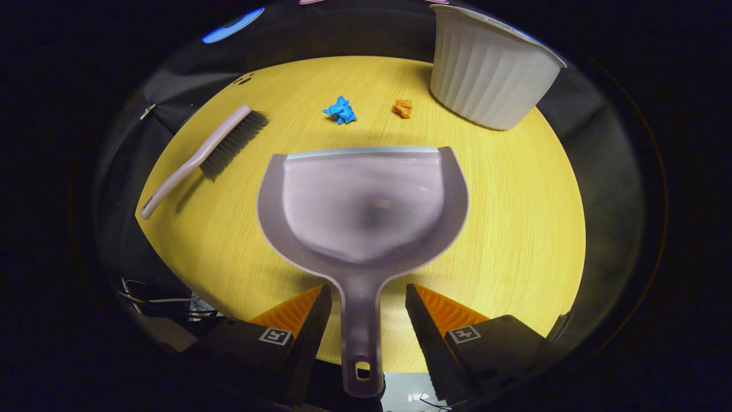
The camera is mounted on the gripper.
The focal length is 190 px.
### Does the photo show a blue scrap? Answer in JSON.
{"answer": true}

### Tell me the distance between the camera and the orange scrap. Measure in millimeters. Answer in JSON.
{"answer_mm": 225}

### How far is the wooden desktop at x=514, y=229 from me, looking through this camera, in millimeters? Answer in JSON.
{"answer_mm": 176}

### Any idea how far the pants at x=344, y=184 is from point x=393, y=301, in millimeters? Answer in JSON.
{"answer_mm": null}

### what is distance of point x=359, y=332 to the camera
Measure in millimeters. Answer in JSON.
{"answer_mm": 104}

